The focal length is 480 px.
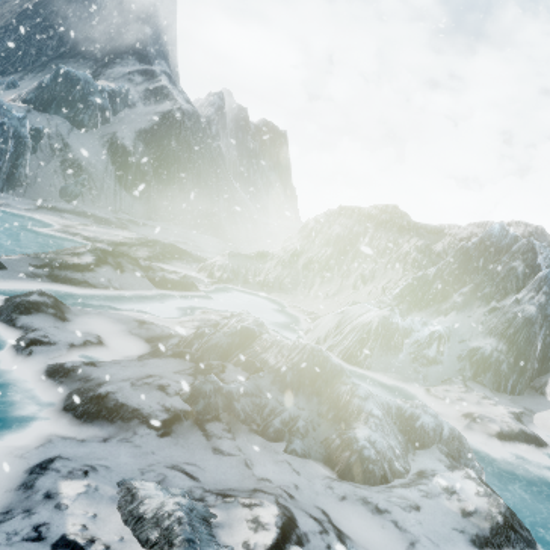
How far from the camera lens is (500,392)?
12.9 metres

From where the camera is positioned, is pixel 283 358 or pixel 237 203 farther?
pixel 237 203

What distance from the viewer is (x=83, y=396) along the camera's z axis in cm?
694

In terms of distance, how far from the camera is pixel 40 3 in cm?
5261

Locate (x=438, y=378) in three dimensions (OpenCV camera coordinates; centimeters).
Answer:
(431, 266, 1254)

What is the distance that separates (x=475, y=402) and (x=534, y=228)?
13152 millimetres

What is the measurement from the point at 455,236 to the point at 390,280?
436 centimetres

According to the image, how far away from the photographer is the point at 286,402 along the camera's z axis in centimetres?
768

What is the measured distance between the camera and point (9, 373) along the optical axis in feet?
26.0

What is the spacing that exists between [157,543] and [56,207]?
27.3 m

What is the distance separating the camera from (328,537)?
5157 millimetres

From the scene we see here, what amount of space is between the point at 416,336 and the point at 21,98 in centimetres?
3719

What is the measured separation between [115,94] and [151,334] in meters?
38.4

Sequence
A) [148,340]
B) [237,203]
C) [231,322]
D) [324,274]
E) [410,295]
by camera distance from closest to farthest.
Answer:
[231,322], [148,340], [410,295], [324,274], [237,203]

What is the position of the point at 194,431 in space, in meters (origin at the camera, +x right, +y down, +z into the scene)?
(-0.96, 1.93, 6.75)

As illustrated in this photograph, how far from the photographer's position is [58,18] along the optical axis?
52368mm

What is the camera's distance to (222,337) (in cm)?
890

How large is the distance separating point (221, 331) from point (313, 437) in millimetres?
2774

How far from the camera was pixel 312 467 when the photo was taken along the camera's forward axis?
6762 millimetres

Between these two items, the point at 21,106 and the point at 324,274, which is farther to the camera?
the point at 21,106

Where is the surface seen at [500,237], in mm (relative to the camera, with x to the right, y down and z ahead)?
(8970, -1428, 18024)

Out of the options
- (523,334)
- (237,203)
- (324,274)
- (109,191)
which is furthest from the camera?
(237,203)

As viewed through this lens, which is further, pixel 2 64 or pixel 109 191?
pixel 2 64
